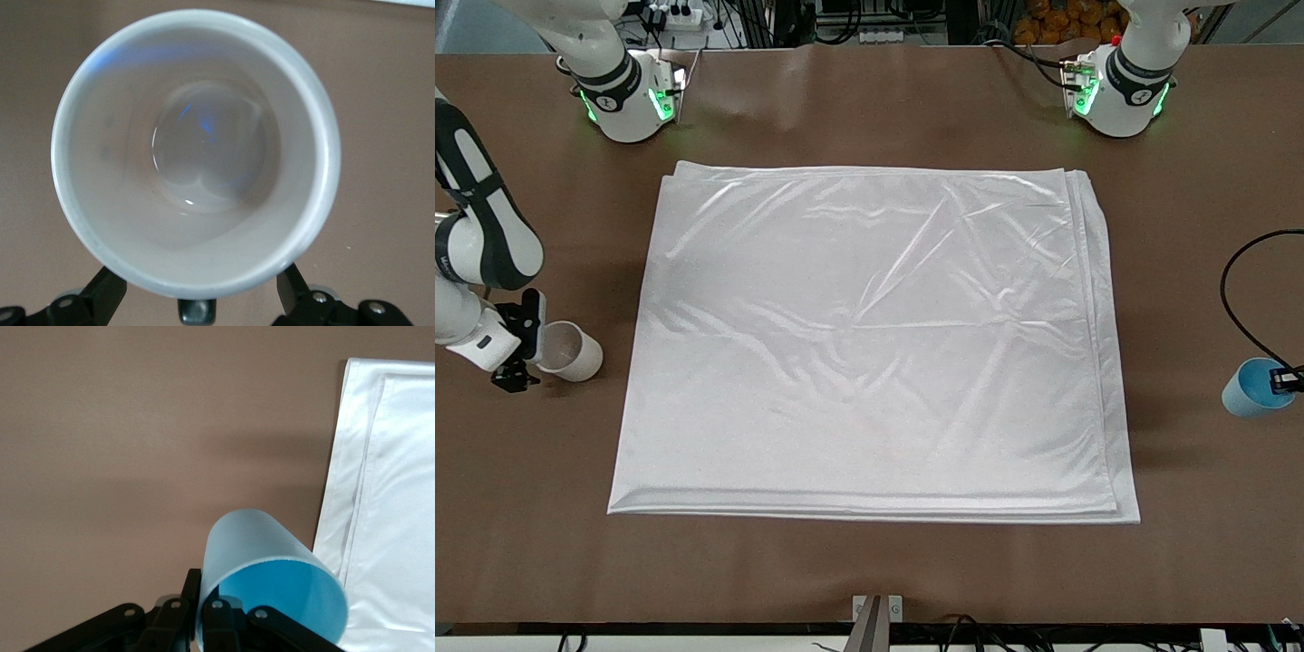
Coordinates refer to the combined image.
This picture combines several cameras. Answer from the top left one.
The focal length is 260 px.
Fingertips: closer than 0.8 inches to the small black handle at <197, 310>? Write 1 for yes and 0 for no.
0

